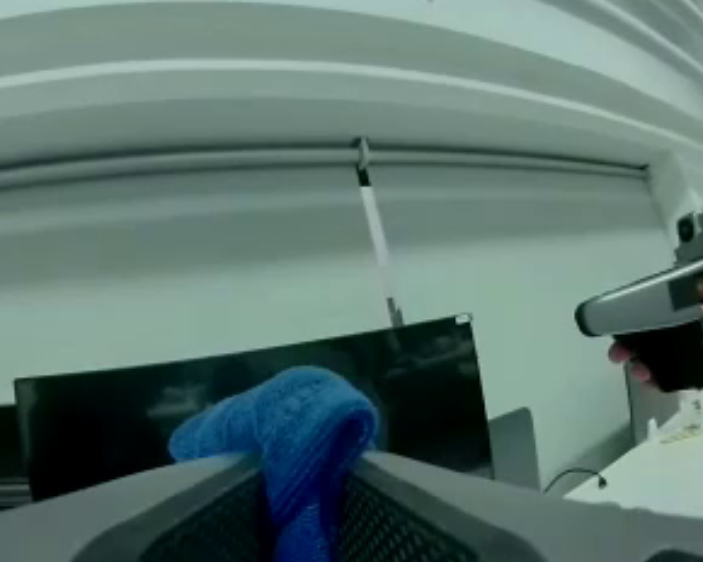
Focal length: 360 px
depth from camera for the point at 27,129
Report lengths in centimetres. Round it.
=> 63 cm.
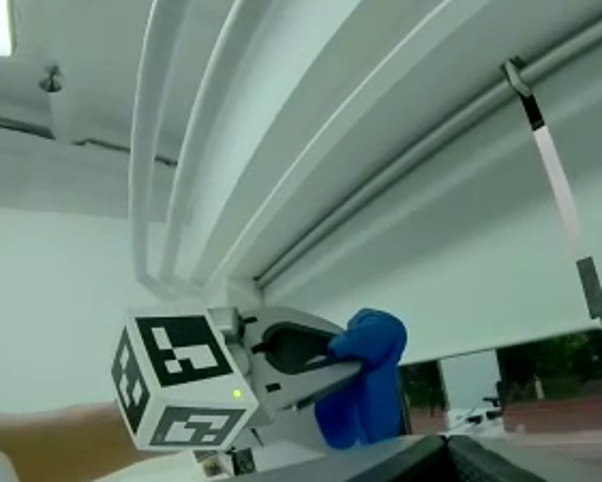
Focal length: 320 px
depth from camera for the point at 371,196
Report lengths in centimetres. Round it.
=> 112 cm.
